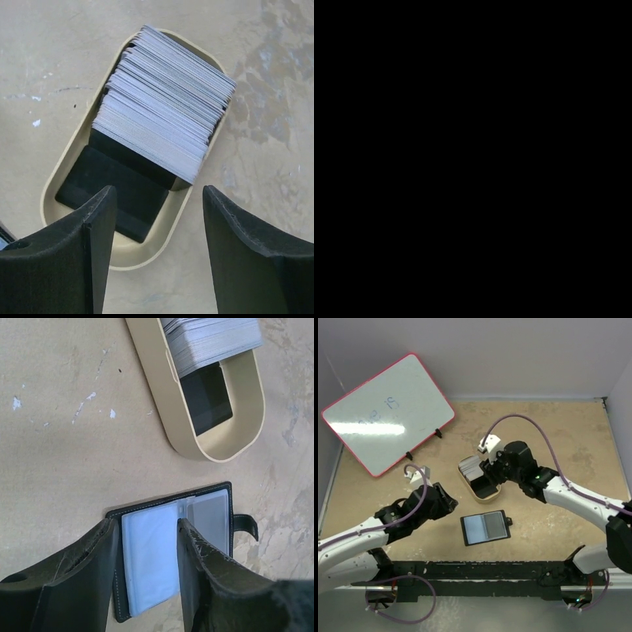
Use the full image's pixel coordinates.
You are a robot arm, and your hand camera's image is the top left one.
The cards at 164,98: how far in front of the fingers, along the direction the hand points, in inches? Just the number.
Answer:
3.4
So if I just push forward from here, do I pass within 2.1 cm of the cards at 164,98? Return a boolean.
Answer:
true
